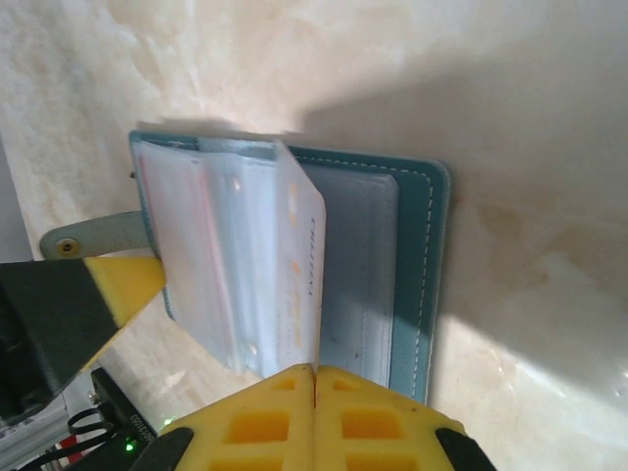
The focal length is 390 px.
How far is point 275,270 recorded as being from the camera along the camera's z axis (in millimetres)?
134

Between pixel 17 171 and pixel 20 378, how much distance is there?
12.31 inches

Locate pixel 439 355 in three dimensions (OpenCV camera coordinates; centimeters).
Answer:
(3.5, 3.3, 10.9)

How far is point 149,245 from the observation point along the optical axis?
20.8 centimetres

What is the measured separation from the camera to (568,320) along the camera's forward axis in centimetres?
8.3

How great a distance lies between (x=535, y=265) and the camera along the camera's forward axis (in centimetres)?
8.5

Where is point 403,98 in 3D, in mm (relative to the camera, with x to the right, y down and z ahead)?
(22, -34, 93)

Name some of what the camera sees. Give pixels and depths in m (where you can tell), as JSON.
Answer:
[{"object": "sleeves", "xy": [221, 256], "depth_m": 0.155}, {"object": "white credit card", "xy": [302, 251]}]

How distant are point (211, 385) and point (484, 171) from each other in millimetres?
192

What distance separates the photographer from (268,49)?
117mm

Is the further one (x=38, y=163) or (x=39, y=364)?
(x=38, y=163)

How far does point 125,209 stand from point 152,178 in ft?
0.215

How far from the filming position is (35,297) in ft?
0.513

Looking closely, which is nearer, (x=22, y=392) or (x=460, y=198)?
(x=460, y=198)

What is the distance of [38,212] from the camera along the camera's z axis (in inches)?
14.48

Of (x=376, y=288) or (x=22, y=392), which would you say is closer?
(x=376, y=288)

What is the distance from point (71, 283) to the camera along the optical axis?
165mm

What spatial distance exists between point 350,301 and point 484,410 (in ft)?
0.153
